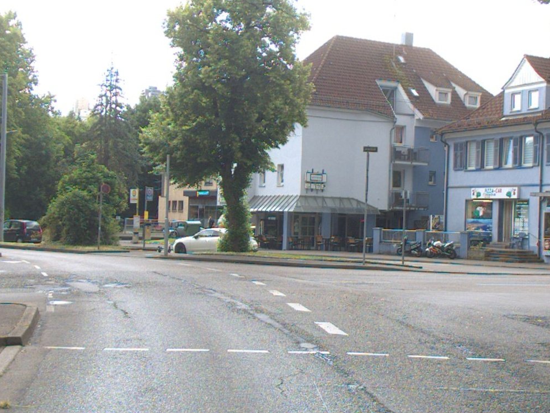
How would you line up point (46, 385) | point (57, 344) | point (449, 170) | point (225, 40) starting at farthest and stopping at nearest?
point (449, 170) → point (225, 40) → point (57, 344) → point (46, 385)

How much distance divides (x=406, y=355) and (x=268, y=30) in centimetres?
3034

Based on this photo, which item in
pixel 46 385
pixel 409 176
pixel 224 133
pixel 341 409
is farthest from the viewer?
pixel 409 176

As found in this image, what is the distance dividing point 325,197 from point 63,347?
47.2 m

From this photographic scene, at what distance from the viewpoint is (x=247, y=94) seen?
35.6 metres

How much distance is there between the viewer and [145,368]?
9017mm

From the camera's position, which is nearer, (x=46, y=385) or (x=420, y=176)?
(x=46, y=385)

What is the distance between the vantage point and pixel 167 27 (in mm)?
35670

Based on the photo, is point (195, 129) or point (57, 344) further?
point (195, 129)

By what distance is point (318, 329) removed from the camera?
12.5m

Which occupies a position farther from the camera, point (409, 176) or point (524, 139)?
point (409, 176)

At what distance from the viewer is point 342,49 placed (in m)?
62.8

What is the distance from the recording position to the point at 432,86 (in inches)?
2464

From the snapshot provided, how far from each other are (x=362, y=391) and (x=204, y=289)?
466 inches

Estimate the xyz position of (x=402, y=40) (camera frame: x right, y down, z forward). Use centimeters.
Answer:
(963, -1187, 6684)

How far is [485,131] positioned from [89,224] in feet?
76.2

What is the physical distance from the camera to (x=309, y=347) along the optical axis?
10684 millimetres

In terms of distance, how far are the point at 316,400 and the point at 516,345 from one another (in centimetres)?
499

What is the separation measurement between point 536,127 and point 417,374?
4111 centimetres

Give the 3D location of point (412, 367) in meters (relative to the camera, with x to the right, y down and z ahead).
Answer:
(1.48, 1.63, 9.47)

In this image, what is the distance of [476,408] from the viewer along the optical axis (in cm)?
735

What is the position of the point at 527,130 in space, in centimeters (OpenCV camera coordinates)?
(1385, -396, 4860)

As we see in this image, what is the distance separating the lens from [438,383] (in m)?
8.53
